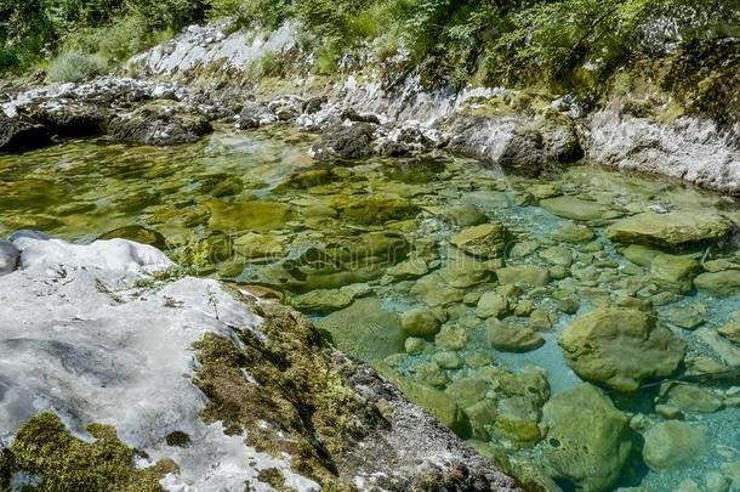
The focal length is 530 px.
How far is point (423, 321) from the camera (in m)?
3.695
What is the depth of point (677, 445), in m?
2.551
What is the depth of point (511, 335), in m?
3.475
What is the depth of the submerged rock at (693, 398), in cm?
283.6
